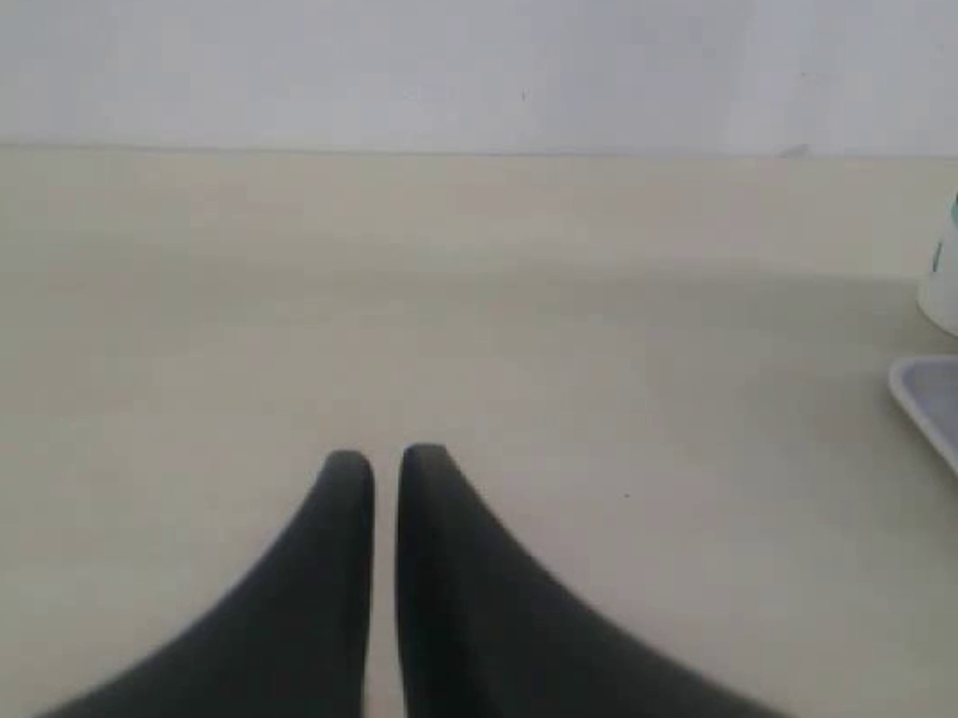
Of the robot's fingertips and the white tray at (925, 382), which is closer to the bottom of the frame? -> the robot's fingertips
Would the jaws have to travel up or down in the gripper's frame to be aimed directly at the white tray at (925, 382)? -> down
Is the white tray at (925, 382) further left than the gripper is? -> no
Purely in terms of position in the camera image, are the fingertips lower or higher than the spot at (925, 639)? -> higher
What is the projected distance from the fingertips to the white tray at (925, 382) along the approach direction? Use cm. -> 28.9 cm
